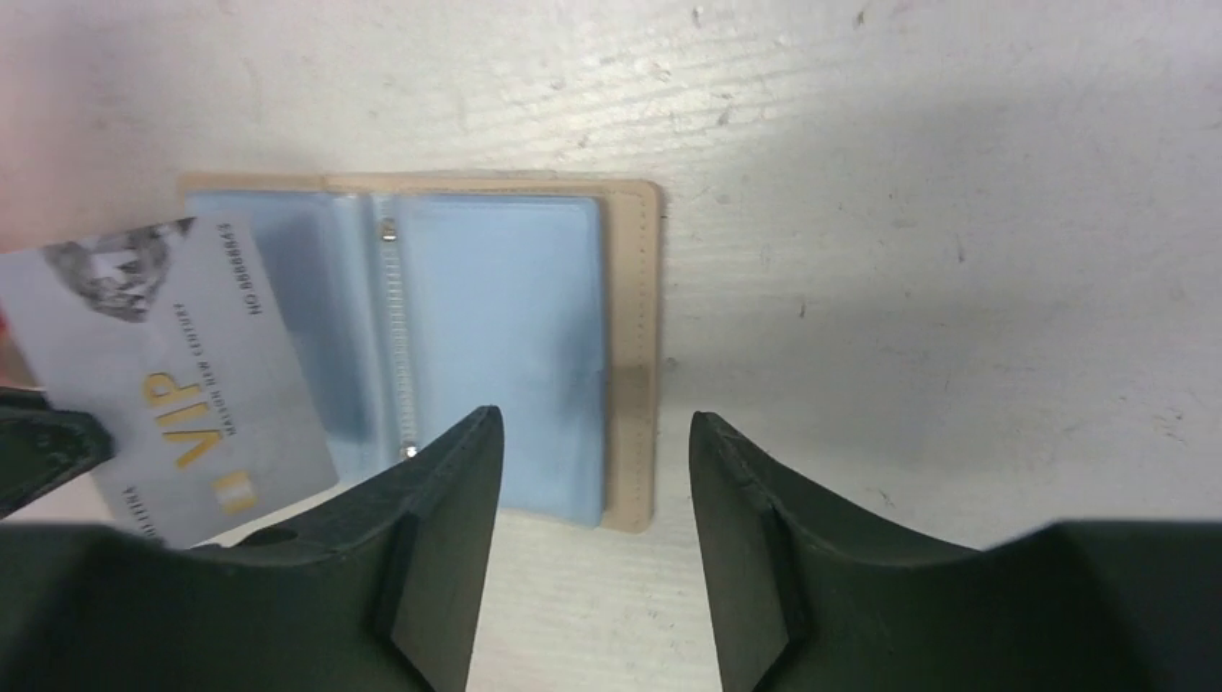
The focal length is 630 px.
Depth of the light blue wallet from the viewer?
roughly 193 mm
